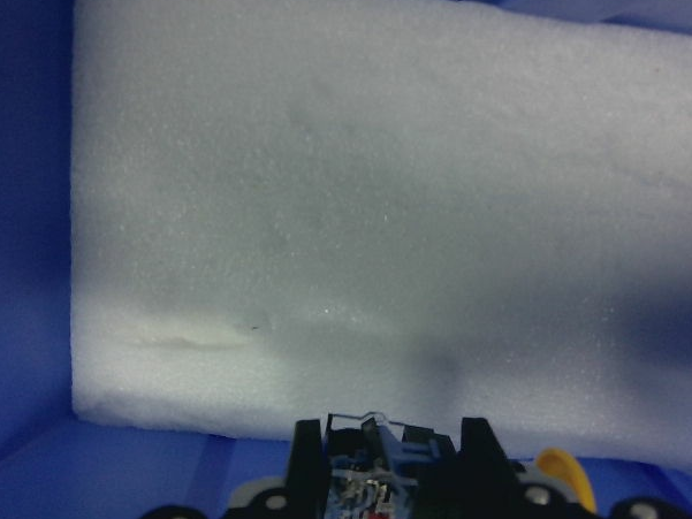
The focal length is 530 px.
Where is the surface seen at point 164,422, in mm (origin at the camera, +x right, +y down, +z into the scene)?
(-72, 64, 210)

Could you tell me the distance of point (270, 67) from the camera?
0.178 meters

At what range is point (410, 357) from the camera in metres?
0.204

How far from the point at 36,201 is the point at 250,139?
7.2 centimetres

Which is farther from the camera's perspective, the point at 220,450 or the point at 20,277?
the point at 220,450

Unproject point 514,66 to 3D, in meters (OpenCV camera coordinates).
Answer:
(0.057, -0.065, 0.179)

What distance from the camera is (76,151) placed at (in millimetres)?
183

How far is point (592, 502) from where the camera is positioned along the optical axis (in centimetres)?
15.2

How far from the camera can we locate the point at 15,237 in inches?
6.65

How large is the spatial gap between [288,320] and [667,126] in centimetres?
15.3

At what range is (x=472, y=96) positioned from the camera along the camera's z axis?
18.1 cm

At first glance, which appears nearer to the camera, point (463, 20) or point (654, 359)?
point (463, 20)

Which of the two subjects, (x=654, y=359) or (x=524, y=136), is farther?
(x=654, y=359)

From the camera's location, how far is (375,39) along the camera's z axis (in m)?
0.176

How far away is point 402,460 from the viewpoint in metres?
0.148

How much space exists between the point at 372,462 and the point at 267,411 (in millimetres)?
71

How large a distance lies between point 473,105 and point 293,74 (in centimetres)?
6.2

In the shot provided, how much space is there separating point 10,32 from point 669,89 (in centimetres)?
21.1

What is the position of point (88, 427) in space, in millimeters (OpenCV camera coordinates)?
(-100, 65, 207)

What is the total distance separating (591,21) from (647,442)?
0.544 feet

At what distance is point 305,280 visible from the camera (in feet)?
0.646
